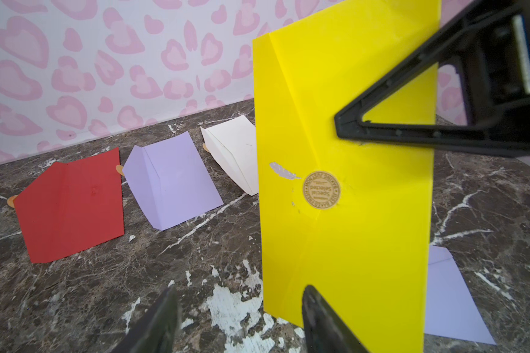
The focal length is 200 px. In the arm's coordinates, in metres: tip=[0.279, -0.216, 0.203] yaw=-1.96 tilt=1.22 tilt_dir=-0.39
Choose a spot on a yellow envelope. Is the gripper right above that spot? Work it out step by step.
Yellow envelope: at (347, 220)
Going straight down, the gripper lands at: (235, 349)
Gap right in the image: about 0.073 m
Gap up in the image: about 0.047 m
Image right, in the arm's axes = (cos(yaw), sin(yaw)) = (cos(-1.96), sin(-1.96)) = (-0.379, -0.925)
Image up, in the arm's axes = (-sin(yaw), cos(yaw)) = (0.925, -0.379)
Move = gap right * image right + gap up * image up = 0.073 * (-0.379, -0.925) + 0.047 * (0.925, -0.379) = (0.016, -0.085) m
Goal = tip + move = (0.279, -0.216) + (0.016, -0.085) = (0.295, -0.301) m
Distance to move = sqrt(0.016^2 + (-0.085)^2) = 0.086 m
Lined up (within 0.02 m)? 0.086 >= 0.02, so no
